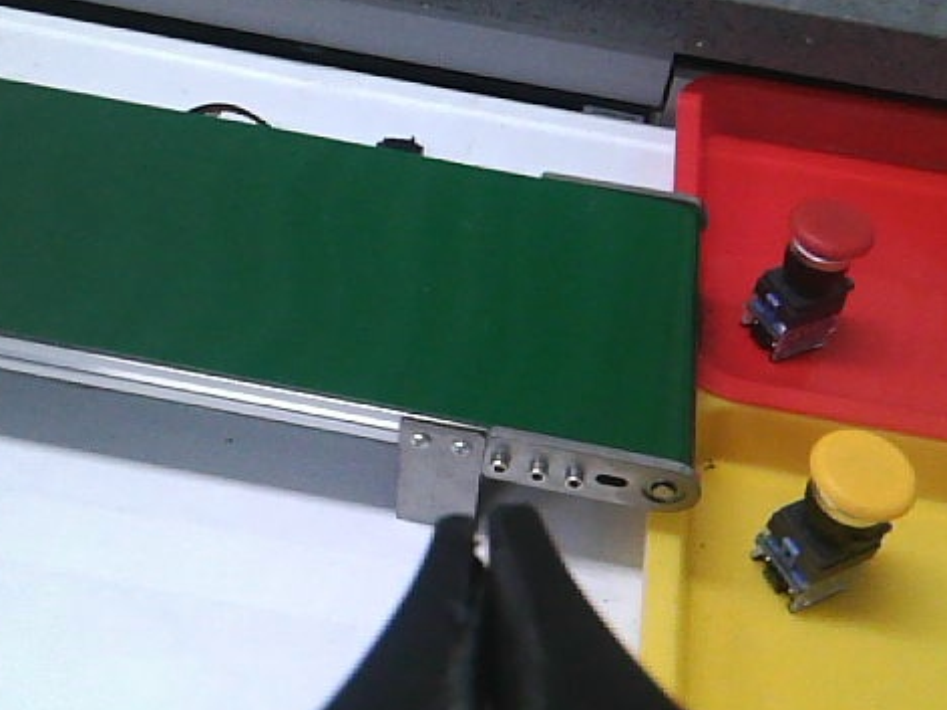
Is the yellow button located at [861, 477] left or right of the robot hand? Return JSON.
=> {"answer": "right"}
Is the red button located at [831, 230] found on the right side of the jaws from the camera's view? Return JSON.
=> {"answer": true}
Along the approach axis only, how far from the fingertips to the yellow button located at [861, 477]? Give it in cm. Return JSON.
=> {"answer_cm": 21.5}
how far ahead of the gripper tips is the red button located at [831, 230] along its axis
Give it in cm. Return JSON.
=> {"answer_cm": 33.3}
